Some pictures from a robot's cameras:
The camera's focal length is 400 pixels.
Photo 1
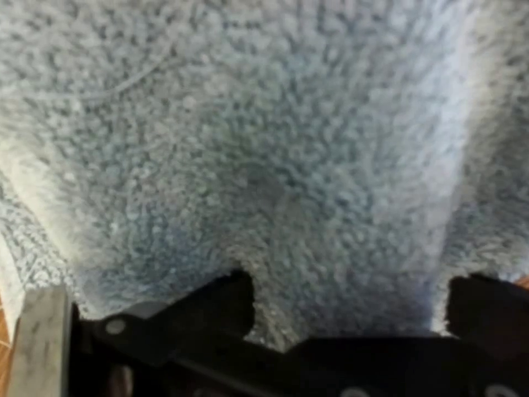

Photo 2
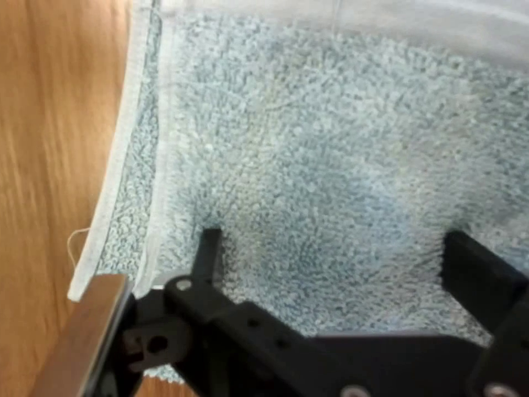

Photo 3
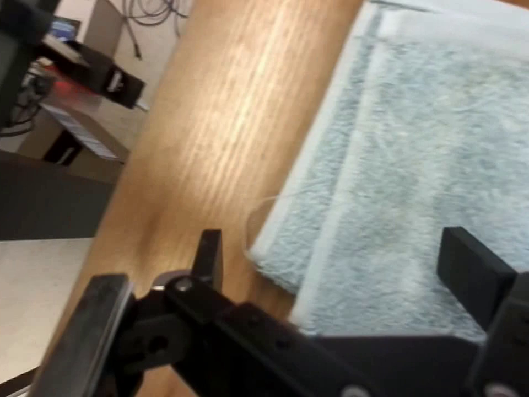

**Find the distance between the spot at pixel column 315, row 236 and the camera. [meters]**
Close to 0.199m.

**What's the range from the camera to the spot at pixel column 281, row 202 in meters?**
The depth is 0.205m.

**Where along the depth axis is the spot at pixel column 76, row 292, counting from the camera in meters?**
Around 0.218m.

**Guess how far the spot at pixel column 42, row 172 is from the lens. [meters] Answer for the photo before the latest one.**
About 0.174m.

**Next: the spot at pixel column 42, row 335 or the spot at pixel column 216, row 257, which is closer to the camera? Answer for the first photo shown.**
The spot at pixel column 42, row 335.

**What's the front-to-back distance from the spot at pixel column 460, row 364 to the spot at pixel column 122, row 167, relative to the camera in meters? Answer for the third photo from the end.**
0.026m.

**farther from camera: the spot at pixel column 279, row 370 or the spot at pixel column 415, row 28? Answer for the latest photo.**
The spot at pixel column 415, row 28, it's more distant.

